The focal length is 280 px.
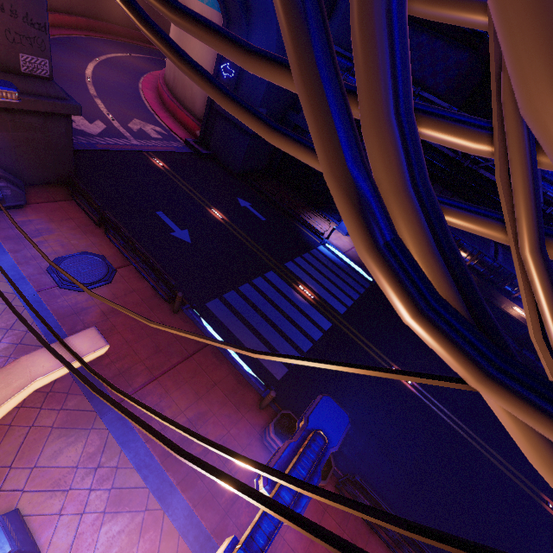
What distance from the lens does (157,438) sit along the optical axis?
1.30 meters

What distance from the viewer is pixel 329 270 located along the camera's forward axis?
1862 centimetres

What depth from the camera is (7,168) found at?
11.9m

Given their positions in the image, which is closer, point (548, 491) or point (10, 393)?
point (10, 393)

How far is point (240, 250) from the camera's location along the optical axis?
53.4 ft

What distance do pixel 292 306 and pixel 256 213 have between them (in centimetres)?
872

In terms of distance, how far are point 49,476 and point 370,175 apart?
944 centimetres

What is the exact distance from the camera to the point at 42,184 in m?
13.3

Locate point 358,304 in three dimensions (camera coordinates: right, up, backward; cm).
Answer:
(505, -174, -1709)

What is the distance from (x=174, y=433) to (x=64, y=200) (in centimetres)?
1203

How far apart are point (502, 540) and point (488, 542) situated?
746 millimetres

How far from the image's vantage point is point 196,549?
6.59m

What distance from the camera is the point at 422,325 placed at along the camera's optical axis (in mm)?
735

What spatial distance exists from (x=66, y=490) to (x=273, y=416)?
5780 millimetres

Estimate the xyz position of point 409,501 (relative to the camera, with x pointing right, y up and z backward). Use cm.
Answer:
(462, -784, -963)

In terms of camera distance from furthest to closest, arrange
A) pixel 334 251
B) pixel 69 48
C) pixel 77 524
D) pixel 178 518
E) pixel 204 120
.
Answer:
pixel 69 48
pixel 204 120
pixel 334 251
pixel 178 518
pixel 77 524

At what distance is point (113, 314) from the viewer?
10023 mm

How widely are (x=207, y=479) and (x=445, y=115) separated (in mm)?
9421

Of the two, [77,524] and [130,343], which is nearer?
[77,524]

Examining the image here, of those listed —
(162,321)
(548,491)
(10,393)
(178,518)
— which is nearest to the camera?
(10,393)

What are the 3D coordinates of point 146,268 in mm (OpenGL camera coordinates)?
(-5398, 341, -11477)

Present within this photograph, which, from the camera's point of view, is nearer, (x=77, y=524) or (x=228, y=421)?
(x=77, y=524)

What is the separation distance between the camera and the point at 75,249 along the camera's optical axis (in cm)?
1142
